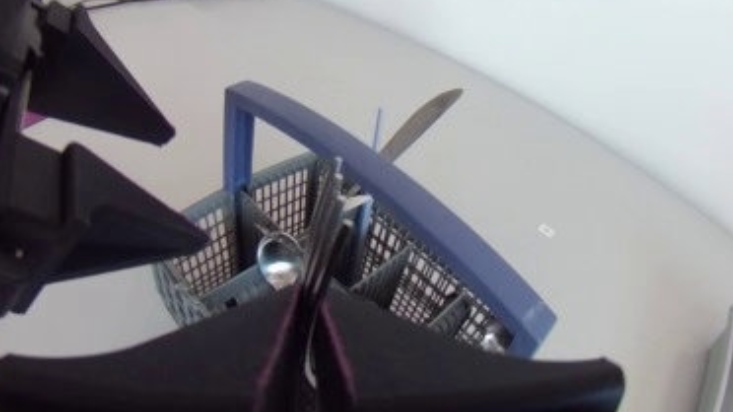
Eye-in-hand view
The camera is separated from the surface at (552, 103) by 69.7 cm.
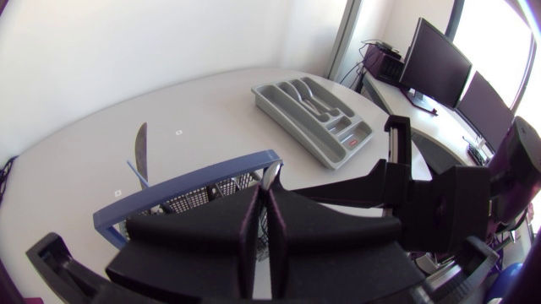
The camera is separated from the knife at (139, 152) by 21.8 cm.
